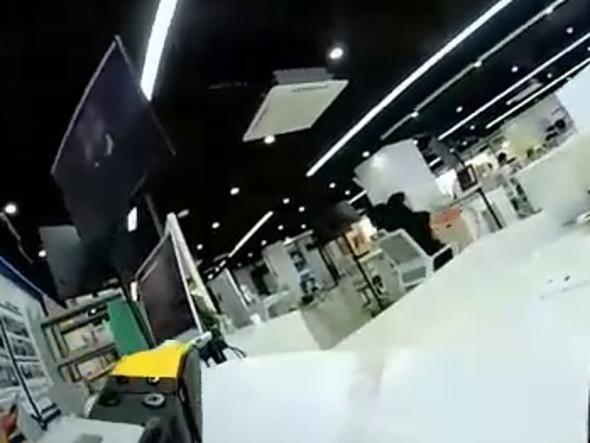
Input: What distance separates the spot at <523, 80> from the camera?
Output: That's 4.49m.
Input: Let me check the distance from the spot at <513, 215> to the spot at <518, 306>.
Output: 3.99m
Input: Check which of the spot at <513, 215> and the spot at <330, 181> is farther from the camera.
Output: The spot at <330, 181> is deeper.
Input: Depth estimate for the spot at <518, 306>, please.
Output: It's 0.37m away.
